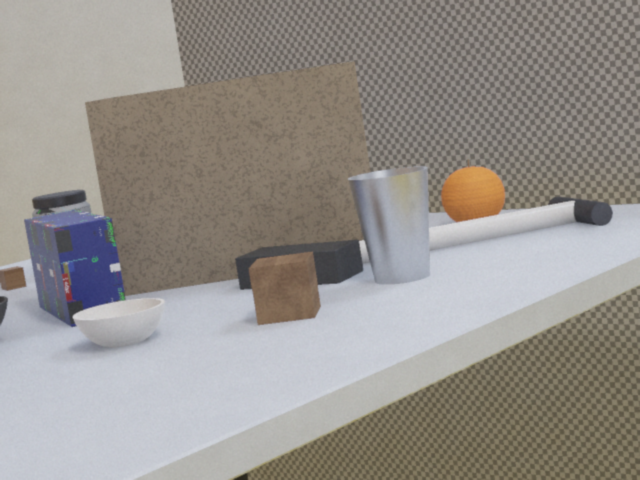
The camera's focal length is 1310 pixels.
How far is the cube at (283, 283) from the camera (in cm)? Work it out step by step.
Real size ~ 6.1 cm
Opposite edges: (280, 256), (289, 321)
Apparent size = sqrt((289 - 280)**2 + (321 - 256)**2) = 66 px
Distance = focal length * real size / apparent size = 1310 * 6.1 / 66 = 121.1 cm
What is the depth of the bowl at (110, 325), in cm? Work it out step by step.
Real size ~ 7.3 cm
Opposite edges: (80, 330), (161, 317)
Apparent size = sqrt((161 - 80)**2 + (330 - 317)**2) = 82 px
Distance = focal length * real size / apparent size = 1310 * 7.3 / 82 = 116.6 cm
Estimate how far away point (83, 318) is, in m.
1.20
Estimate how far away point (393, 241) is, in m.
1.27
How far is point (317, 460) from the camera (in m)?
2.18
